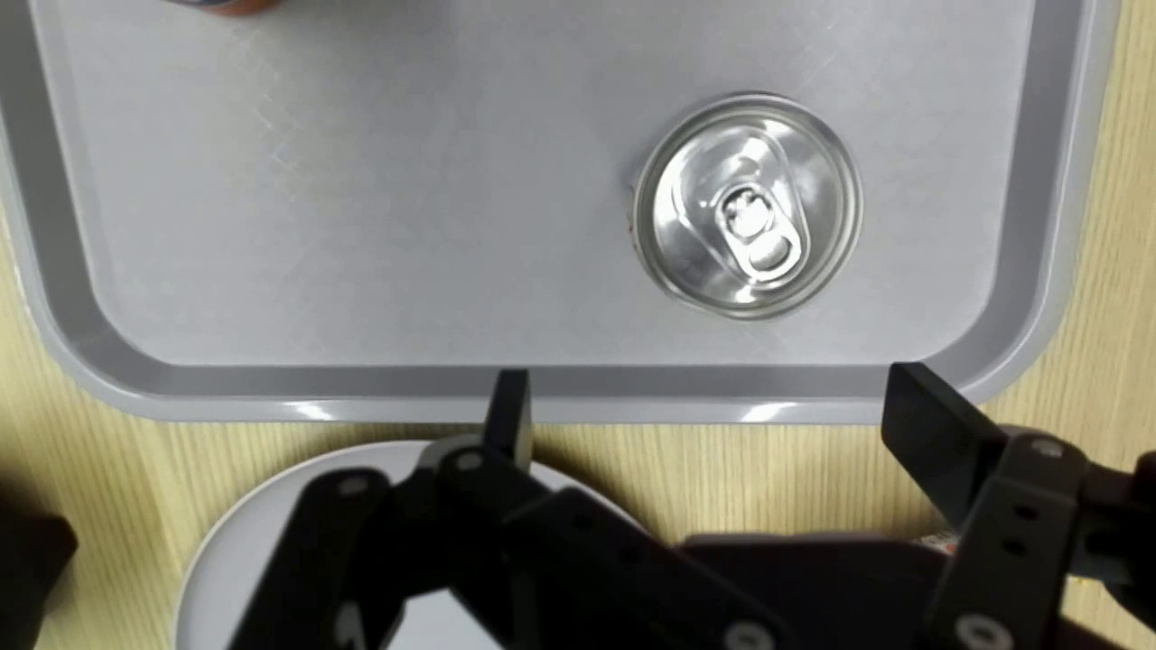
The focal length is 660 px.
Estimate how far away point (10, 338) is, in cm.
29.7
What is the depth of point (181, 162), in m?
0.27
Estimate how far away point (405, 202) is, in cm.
26.7
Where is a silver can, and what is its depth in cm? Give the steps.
Position in the image: (748, 190)
Endpoints: (665, 290), (828, 128)
Apparent size = sqrt((828 - 665)^2 + (290 - 128)^2) = 230 px
True size: about 5.3 cm
Depth = focal length * true size / apparent size = 660 * 5.3 / 230 = 15.2 cm
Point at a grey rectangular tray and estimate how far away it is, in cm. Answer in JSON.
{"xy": [314, 190], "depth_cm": 26.8}
